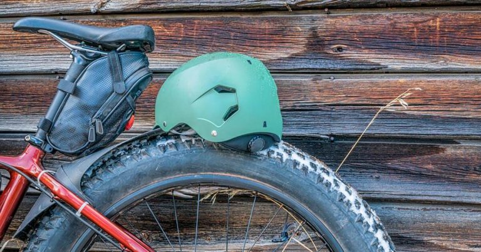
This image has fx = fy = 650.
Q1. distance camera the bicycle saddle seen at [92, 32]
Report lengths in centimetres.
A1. About 127 cm.

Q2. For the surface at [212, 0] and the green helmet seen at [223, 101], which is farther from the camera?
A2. The surface at [212, 0].

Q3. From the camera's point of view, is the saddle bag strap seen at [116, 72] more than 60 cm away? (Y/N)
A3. Y.

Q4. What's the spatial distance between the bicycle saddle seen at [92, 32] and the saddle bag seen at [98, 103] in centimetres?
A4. About 14 cm.

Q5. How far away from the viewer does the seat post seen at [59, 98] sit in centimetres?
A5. About 129 cm.

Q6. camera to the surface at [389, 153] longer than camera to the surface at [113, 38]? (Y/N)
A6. Y.

